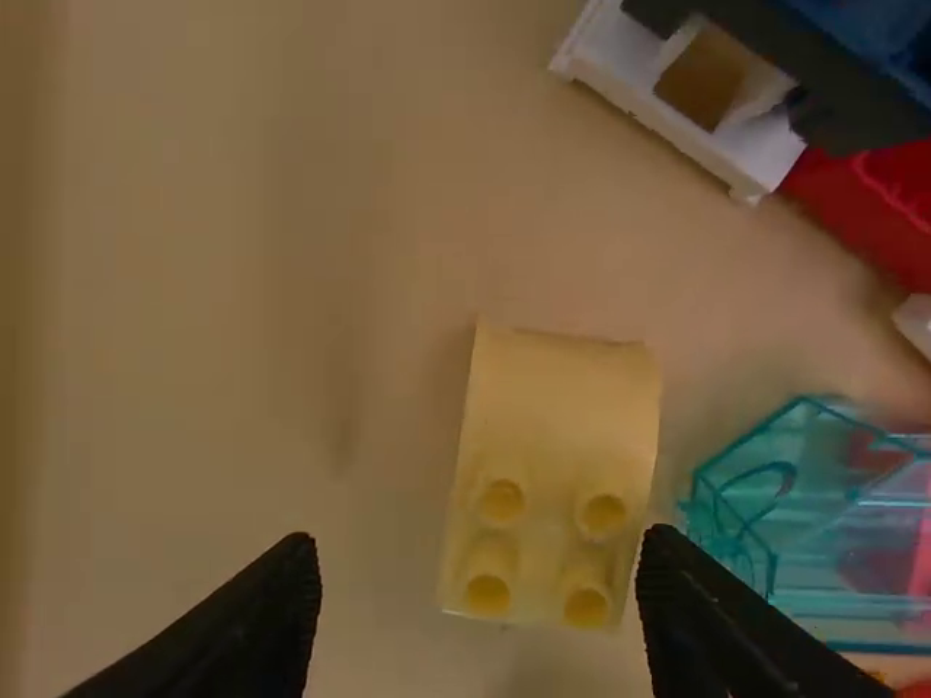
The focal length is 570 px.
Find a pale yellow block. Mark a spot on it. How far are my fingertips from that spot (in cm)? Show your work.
Where the fingertips would meet: at (480, 560), depth: about 9.5 cm
Pale yellow block: at (515, 567), depth: about 9.8 cm
Ahead = object depth - fingertip depth = 9.8 - 9.5 = 0.3 cm
Right of the fingertips: about 0.6 cm
Down from the fingertips: about 0.2 cm
Straight-line distance = sqrt(ahead^2 + right^2 + down^2) = sqrt(0.3^2 + 0.6^2 + 0.2^2) = 0.7 cm
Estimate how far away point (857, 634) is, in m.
0.12
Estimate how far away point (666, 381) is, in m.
0.11
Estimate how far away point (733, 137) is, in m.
0.09
